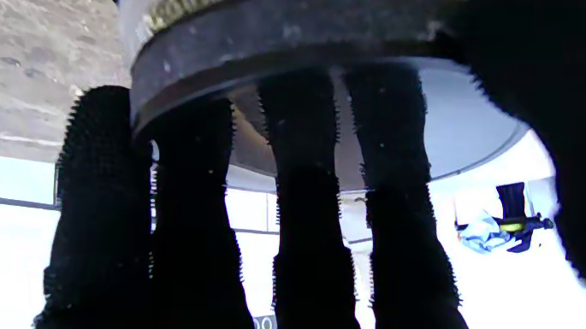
Along the viewing direction, how far away is point (18, 122) in inches?
=> Somewhere near 15.7 in.
Between point (406, 61) and point (71, 56), what's closest to the camera?
=> Point (406, 61) is closest.
Do you think point (47, 20) or point (374, 8) is closer to the camera?
=> Point (374, 8), I think.
In this picture, how far from the camera is point (150, 23) in inches?
=> Its depth is about 3.6 in.
What's the straight distance from point (71, 56) over to point (374, 8) in inches?
=> Roughly 10.2 in.
distance from camera to point (443, 1) in inches?
=> That's 3.0 in.
